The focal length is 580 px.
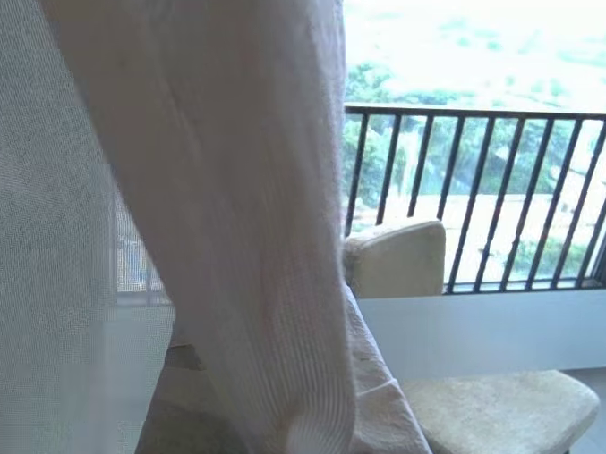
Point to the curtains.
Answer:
[204,130]

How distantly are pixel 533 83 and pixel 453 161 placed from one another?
38.7 centimetres

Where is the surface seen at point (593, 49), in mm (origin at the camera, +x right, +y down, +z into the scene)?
(995, -615, 2230)

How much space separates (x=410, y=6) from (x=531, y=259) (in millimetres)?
1142

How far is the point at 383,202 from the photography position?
2.165 metres

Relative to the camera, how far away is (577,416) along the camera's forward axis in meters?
1.715

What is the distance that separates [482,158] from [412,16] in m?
0.581

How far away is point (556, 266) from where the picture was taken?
2.559 metres

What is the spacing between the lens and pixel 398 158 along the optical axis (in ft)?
6.944

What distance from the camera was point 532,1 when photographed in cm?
206.5

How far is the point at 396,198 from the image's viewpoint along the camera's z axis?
7.142 feet

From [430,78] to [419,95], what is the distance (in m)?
0.063

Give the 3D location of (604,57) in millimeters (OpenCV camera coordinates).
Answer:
(1045, -594, 2264)

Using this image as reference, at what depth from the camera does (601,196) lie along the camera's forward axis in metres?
2.485

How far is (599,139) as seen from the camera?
7.772 feet
